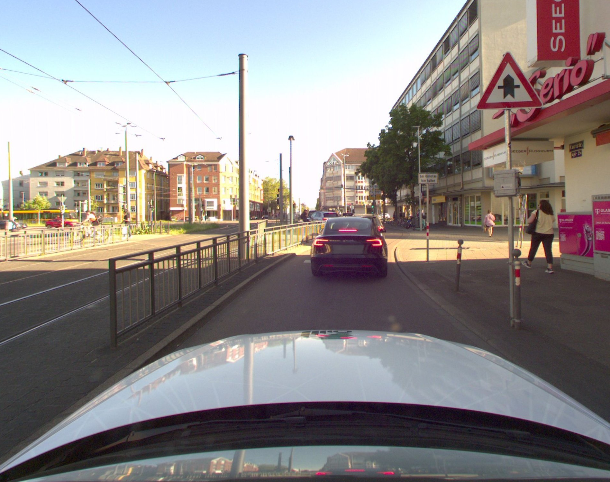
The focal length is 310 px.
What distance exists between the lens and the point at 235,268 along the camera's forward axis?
751 centimetres

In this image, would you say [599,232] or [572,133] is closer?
[599,232]

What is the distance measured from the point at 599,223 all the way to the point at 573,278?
1.23 meters

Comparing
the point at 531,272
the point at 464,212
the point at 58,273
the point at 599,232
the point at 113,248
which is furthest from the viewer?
the point at 464,212

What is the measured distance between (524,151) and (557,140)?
3.85 ft

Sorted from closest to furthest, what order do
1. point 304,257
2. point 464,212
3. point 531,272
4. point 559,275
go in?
point 559,275 < point 531,272 < point 304,257 < point 464,212

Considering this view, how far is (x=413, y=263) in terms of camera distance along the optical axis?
8.98 metres

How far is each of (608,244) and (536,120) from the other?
2843mm

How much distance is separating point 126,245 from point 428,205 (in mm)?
32454

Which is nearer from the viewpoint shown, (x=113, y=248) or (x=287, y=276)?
(x=287, y=276)

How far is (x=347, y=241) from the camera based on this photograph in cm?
693

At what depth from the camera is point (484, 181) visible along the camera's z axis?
24315 mm

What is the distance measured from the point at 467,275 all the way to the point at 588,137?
4.19 meters

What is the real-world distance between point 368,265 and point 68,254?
11771mm

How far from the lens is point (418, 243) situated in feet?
47.8

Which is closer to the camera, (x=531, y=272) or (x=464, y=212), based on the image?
(x=531, y=272)

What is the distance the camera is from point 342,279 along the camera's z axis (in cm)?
708

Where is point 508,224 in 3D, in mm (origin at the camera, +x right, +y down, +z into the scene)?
(2664, -214, 3915)

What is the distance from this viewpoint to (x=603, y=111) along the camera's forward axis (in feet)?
18.1

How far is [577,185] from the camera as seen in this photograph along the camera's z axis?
7.12 metres

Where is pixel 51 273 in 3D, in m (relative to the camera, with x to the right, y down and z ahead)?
(-6.37, 0.77, 8.38)

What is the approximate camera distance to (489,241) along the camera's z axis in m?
15.5

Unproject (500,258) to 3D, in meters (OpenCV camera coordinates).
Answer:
(6.04, 0.52, 9.36)
